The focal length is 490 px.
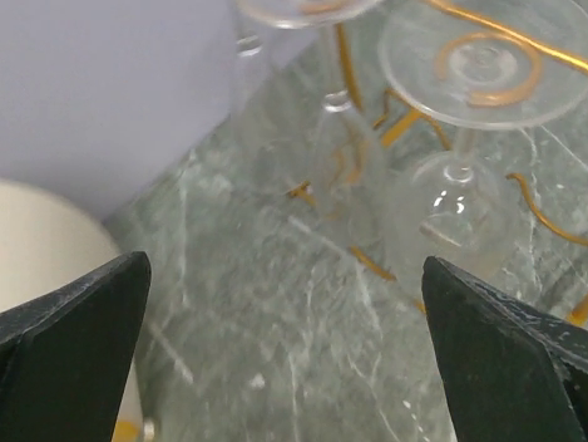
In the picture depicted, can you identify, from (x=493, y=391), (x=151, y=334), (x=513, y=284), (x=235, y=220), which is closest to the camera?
(x=493, y=391)

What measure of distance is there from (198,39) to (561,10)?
429 mm

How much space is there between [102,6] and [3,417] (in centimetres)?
43.7

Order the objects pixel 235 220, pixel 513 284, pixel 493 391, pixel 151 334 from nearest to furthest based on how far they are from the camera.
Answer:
pixel 493 391
pixel 513 284
pixel 151 334
pixel 235 220

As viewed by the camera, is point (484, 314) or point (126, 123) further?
point (126, 123)

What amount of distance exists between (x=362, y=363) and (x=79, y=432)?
378 mm

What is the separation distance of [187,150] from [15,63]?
23.4 centimetres

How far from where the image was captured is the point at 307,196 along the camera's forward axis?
0.541 meters

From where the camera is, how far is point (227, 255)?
0.529 m

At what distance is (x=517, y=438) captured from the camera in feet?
0.294

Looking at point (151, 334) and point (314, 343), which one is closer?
point (314, 343)

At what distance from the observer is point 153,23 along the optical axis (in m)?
0.476

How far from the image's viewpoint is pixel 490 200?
0.780 feet

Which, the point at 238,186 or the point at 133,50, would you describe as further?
the point at 238,186

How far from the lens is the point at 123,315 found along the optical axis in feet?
0.390

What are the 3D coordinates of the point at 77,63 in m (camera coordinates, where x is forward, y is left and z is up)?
(0.443, 0.200, 0.145)

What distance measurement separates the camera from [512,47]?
16.3 centimetres

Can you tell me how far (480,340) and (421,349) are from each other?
0.360 metres

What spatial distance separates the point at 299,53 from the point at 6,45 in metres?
0.361

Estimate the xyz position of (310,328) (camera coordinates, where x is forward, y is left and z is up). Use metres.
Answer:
(0.474, -0.016, -0.102)

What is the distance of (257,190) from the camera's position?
0.560 m

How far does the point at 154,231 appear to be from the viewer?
0.563 metres

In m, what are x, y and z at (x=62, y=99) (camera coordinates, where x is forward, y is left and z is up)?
(0.453, 0.218, 0.114)
